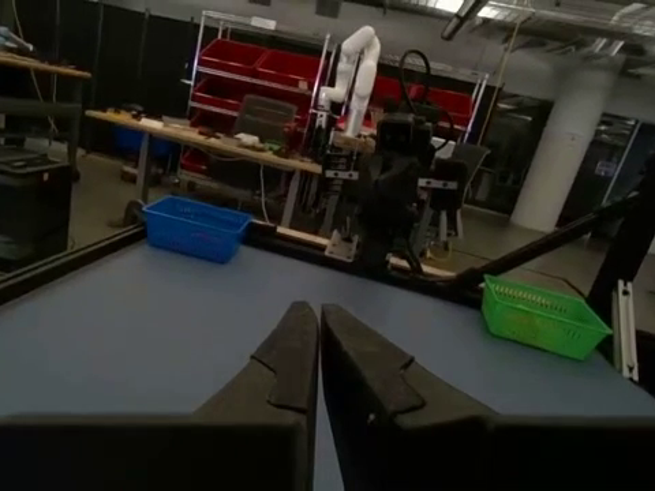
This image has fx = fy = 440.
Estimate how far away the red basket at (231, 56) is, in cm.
395.2
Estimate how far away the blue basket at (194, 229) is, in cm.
64.4
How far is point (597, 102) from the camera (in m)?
4.155
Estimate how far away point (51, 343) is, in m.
0.396
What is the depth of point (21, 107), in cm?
331.3
